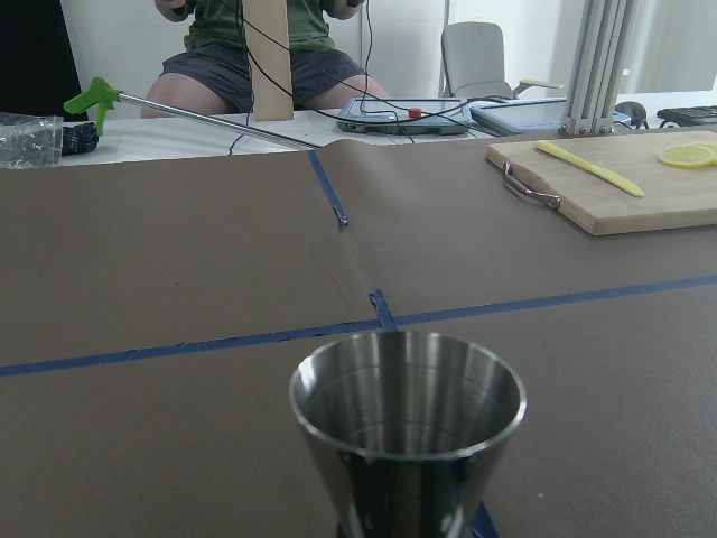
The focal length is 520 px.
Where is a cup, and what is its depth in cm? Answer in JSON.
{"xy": [409, 415], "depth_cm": 20.4}
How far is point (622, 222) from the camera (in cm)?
46.1
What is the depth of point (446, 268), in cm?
41.5
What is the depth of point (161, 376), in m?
0.306
